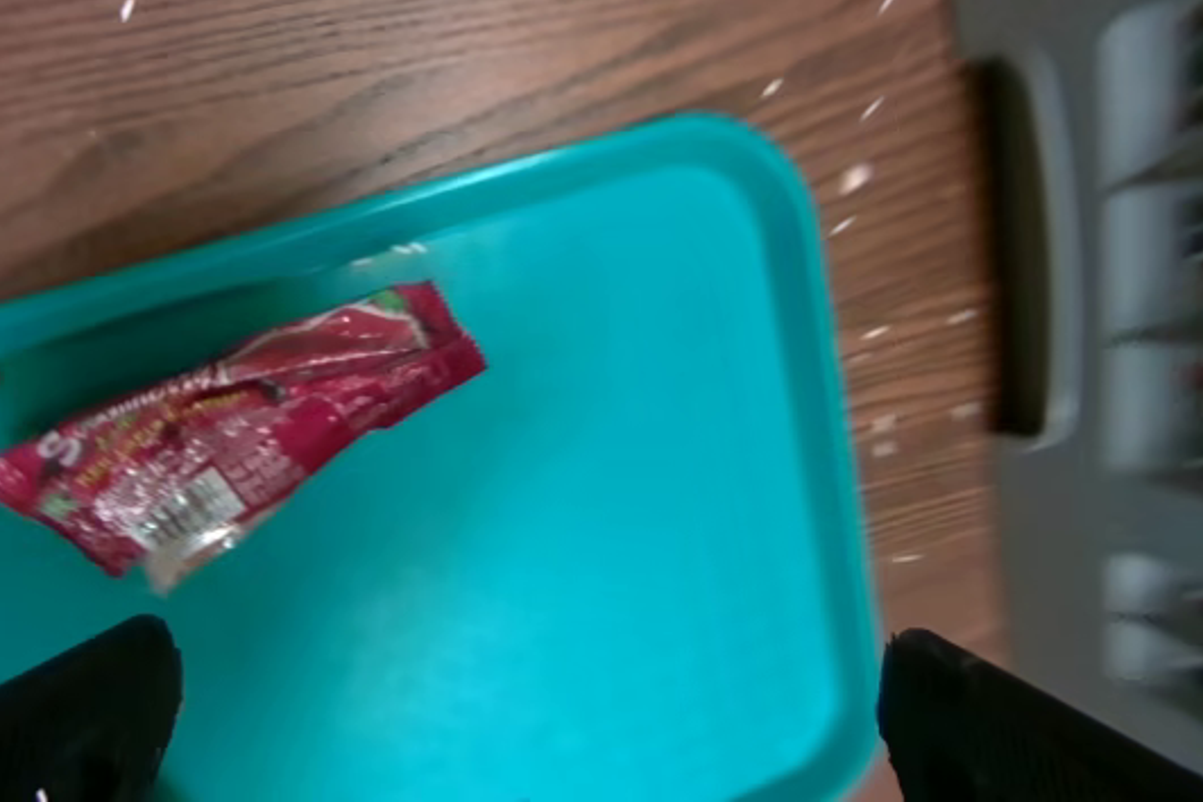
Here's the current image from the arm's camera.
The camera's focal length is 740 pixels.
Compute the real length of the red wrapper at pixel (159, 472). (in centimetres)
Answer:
13.2 centimetres.
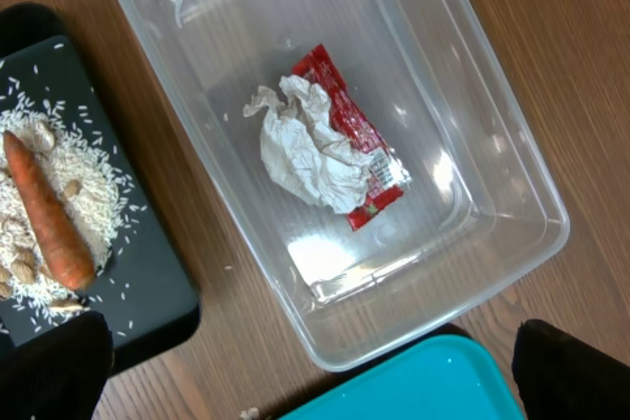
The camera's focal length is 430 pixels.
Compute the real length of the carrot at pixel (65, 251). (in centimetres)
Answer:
12.6 centimetres.
